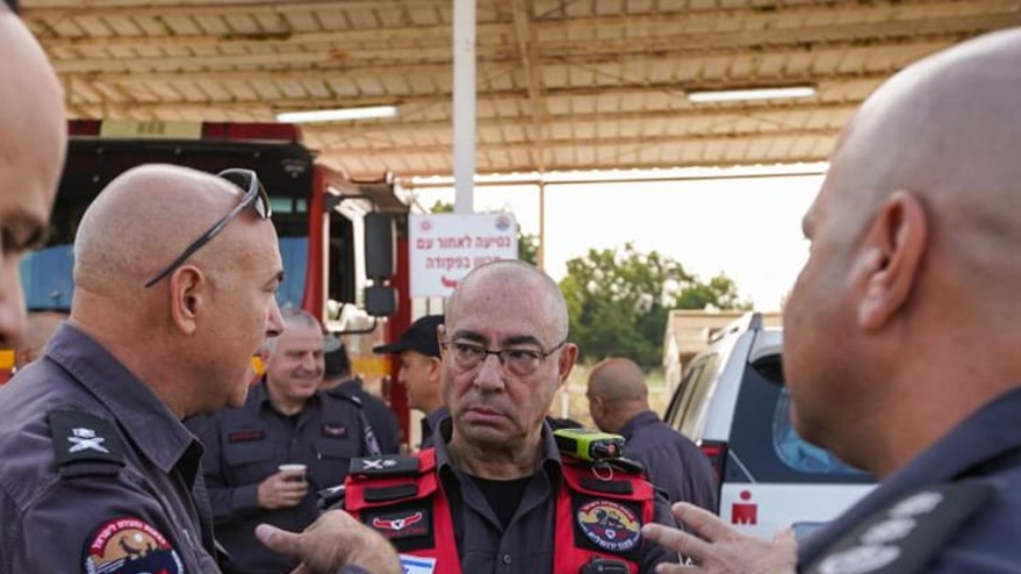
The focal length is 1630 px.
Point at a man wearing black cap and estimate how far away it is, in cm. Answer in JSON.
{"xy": [421, 370], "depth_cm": 391.1}
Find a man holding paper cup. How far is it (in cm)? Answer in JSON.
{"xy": [278, 461], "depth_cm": 354.0}
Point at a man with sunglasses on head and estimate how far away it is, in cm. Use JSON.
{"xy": [152, 522], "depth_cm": 168.6}
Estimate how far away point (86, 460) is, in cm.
167.3
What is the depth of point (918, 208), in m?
1.34
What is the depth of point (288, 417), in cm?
361.4
